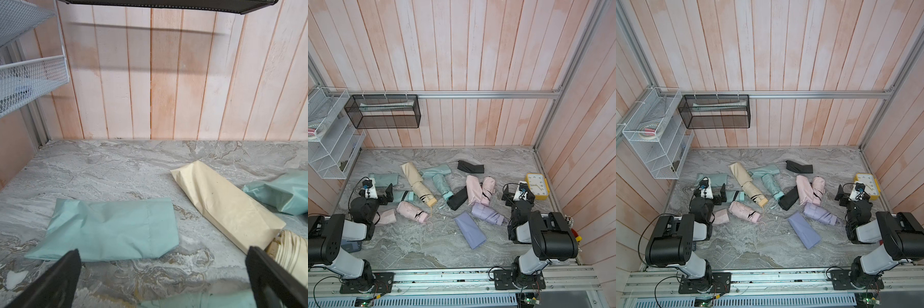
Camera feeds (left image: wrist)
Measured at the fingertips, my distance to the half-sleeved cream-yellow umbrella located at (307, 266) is 167 millimeters.
